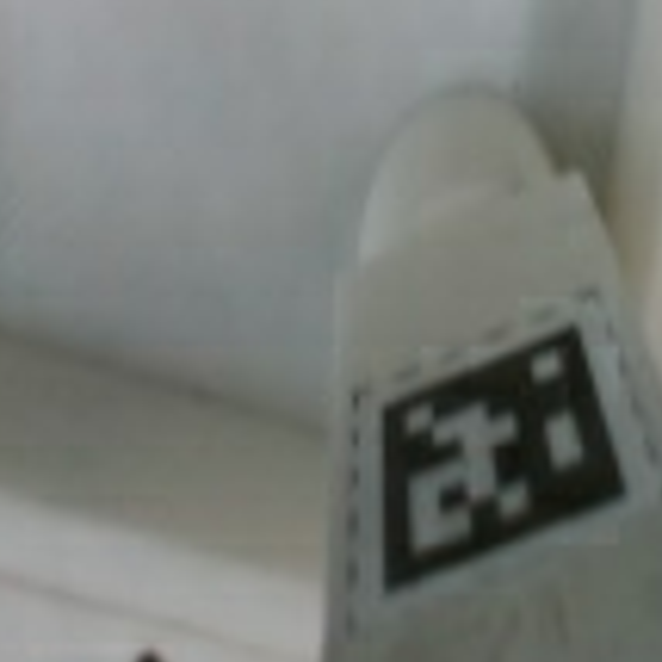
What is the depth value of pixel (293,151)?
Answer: About 14.6 centimeters
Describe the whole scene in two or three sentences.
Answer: A pale part with a rounded tip reaches up on the right side of a blurry close-up, carrying a label printed with a square black-and-white marker and a dashed outline. Behind it are plain, pale grey and off-white surfaces, with a band running across the lower left.
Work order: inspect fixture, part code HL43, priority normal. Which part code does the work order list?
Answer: The work order lists part code HL43.
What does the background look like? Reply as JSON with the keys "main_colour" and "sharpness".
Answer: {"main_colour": "pale grey", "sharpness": "blurry"}
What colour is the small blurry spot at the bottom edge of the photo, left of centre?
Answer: It is dark, close to black.
